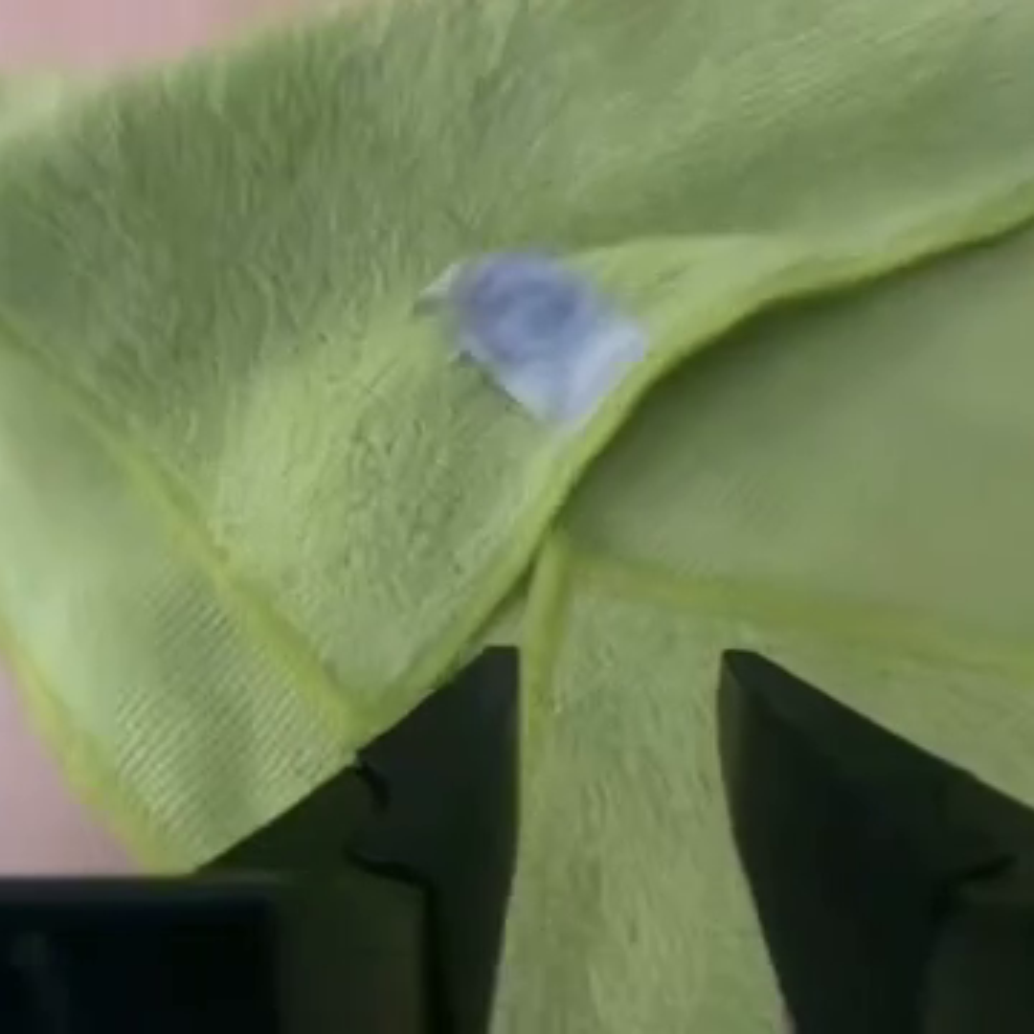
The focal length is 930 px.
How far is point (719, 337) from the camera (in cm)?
14.8
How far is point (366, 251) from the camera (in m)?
0.157
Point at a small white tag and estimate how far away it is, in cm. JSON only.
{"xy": [529, 325], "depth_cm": 15.0}
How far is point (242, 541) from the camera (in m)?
0.151
